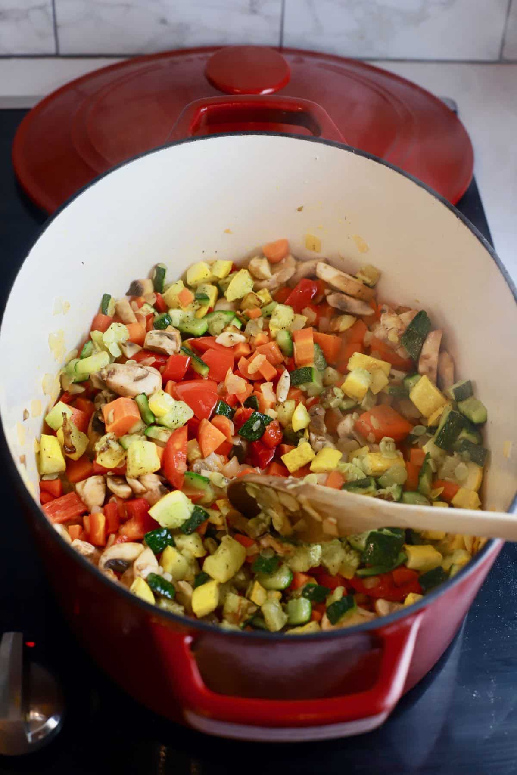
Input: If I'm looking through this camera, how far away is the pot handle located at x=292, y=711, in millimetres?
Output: 468 millimetres
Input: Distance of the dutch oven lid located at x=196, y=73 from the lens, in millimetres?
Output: 774 millimetres
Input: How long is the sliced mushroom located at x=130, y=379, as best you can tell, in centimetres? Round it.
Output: 4 centimetres
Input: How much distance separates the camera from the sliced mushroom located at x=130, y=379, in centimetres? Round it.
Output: 64 centimetres
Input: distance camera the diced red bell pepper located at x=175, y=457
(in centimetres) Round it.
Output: 62 centimetres
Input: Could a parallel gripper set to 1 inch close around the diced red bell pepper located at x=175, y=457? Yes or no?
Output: yes
